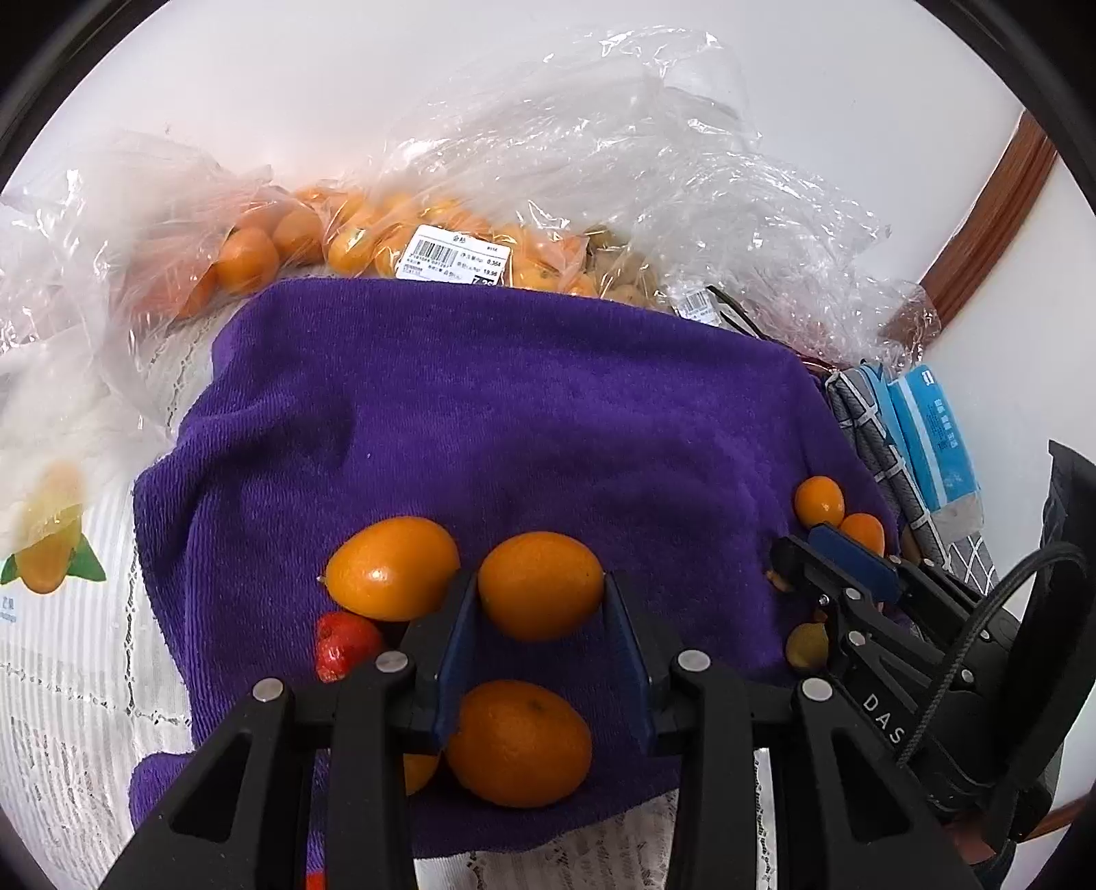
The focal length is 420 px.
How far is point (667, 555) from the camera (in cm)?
17.4
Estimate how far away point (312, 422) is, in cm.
13.6
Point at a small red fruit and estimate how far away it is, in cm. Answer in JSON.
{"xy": [346, 644], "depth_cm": 10.2}
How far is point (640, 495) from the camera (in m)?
0.18
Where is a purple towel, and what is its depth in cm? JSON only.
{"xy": [521, 411], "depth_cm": 19.1}
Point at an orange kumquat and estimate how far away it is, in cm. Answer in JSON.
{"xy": [542, 586], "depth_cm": 10.7}
